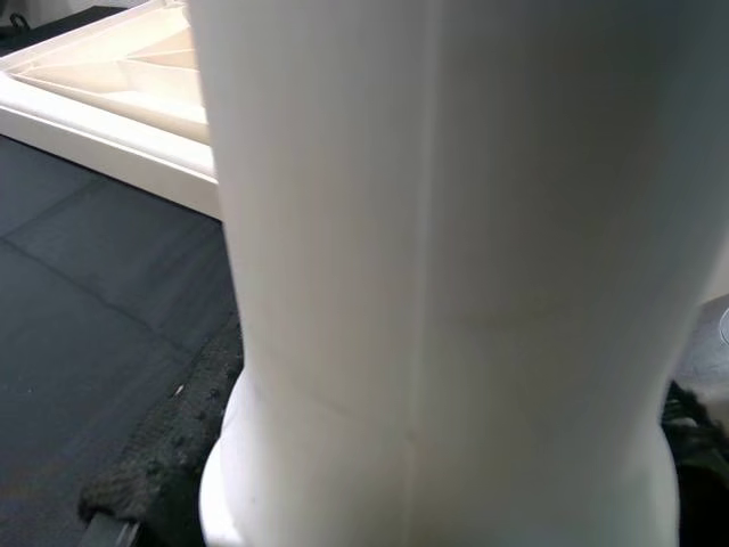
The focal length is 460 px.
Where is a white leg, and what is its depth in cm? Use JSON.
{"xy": [474, 193], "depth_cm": 4.8}
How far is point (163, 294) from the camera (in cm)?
26.0
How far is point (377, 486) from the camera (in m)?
0.064
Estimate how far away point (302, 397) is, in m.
0.066
